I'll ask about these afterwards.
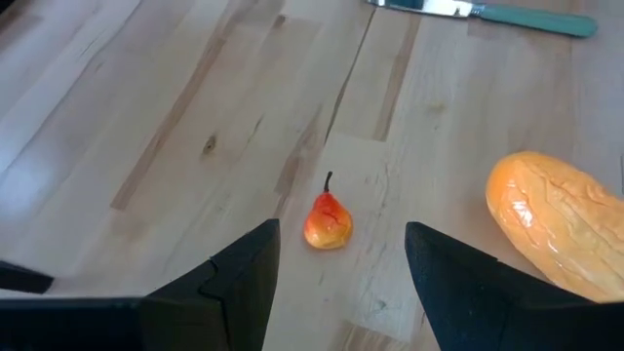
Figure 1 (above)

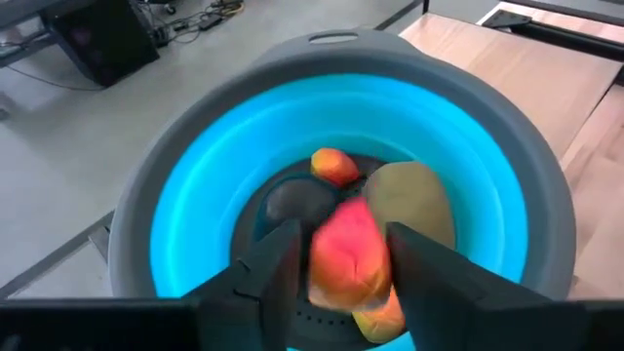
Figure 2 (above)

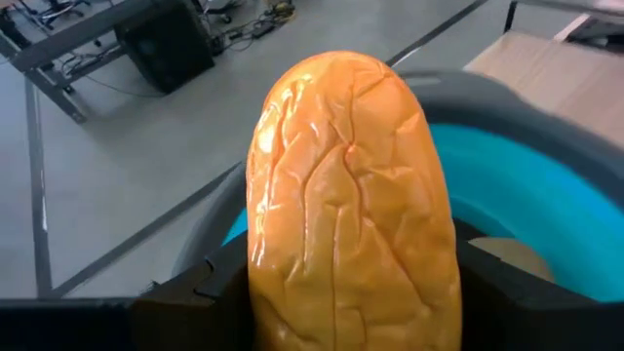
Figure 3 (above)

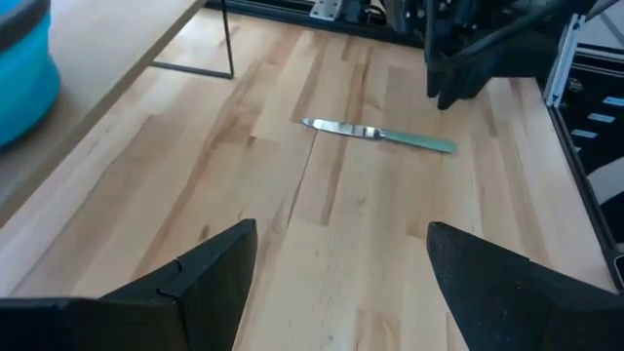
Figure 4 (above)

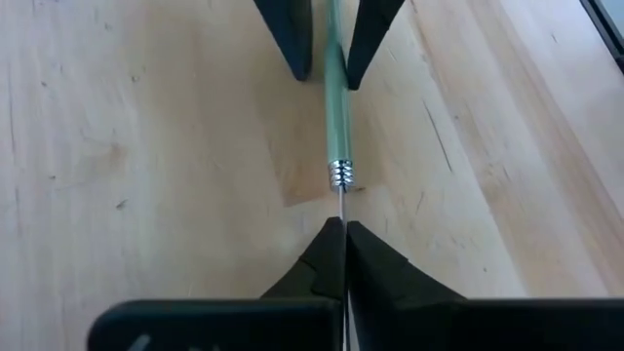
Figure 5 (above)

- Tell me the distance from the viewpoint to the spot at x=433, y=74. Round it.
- approximately 10 cm
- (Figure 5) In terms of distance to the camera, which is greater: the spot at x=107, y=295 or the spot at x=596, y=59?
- the spot at x=596, y=59
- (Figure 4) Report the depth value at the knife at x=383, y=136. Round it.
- approximately 45 cm
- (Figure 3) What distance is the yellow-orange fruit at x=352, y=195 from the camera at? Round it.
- approximately 7 cm
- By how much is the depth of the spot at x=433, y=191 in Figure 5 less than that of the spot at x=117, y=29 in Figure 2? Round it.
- 195 cm
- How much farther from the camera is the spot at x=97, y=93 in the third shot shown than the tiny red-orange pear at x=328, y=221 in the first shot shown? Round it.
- 238 cm
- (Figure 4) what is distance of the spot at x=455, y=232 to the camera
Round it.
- approximately 9 cm
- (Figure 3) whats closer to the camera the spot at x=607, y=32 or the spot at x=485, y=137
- the spot at x=485, y=137
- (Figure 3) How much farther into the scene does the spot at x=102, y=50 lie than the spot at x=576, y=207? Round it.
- approximately 239 cm
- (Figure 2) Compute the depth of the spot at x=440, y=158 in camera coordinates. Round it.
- approximately 19 cm
